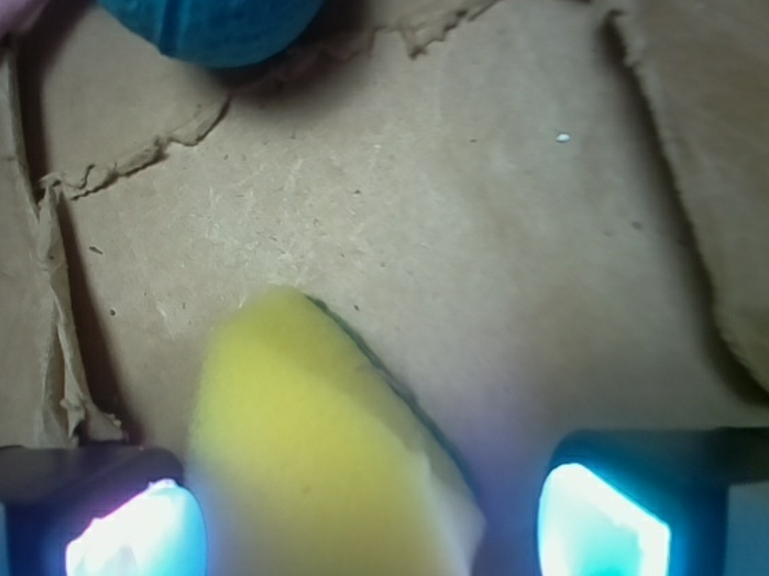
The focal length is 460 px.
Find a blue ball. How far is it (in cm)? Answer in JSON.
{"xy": [209, 24], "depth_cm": 6.0}
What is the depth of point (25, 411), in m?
0.09
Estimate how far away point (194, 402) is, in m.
0.09
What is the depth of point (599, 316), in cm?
7.3
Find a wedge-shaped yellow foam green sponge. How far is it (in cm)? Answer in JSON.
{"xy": [344, 517], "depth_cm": 7.7}
